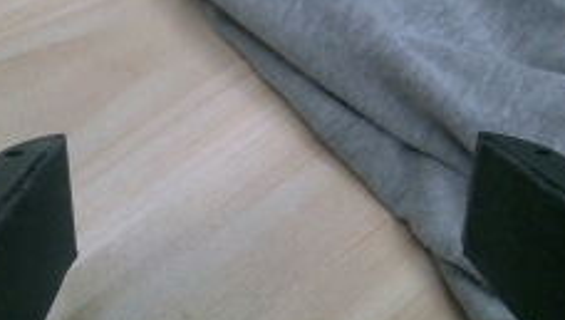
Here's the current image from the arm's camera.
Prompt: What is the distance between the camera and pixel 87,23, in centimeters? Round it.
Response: Pixel 87,23 sits about 15 cm away.

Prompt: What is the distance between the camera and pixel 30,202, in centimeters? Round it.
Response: Pixel 30,202 sits about 8 cm away.

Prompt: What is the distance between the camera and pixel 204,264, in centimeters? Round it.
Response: Pixel 204,264 sits about 13 cm away.

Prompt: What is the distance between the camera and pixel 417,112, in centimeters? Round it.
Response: Pixel 417,112 sits about 14 cm away.

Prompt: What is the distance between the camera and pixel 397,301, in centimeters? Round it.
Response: Pixel 397,301 sits about 14 cm away.

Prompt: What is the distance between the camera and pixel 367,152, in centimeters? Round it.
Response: Pixel 367,152 sits about 15 cm away.

